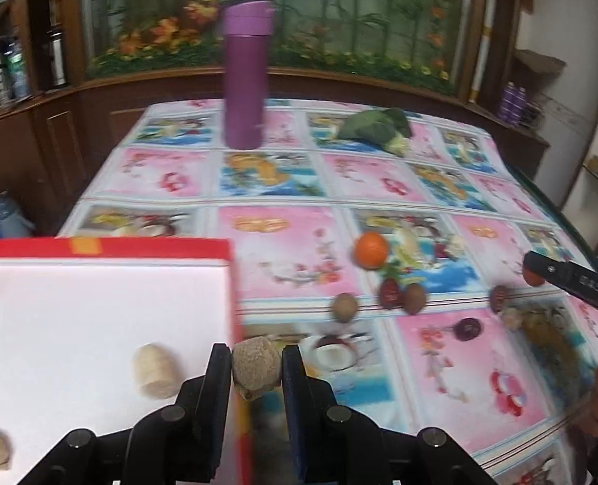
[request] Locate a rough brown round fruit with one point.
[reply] (256, 369)
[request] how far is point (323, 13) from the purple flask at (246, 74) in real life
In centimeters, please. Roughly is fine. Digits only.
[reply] 108
